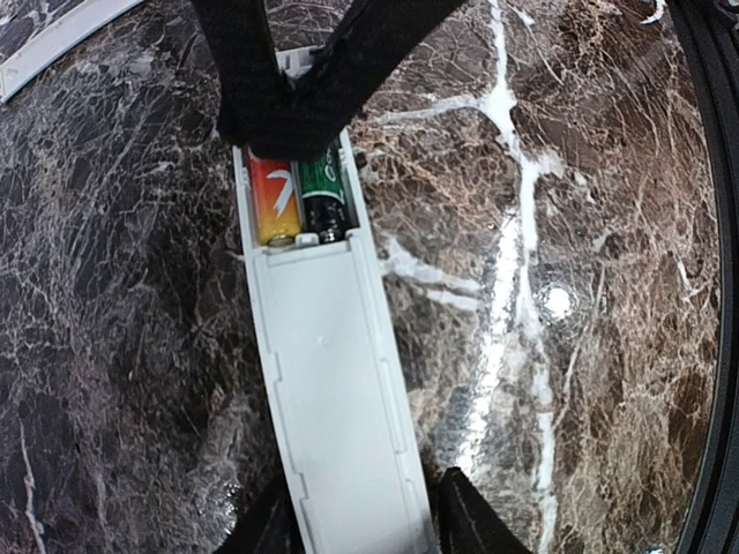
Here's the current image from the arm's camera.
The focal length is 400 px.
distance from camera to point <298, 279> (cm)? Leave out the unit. 8.4
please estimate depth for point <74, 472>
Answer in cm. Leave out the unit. 9.1
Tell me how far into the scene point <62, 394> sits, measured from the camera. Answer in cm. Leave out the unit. 9.6
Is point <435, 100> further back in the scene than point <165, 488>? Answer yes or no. yes
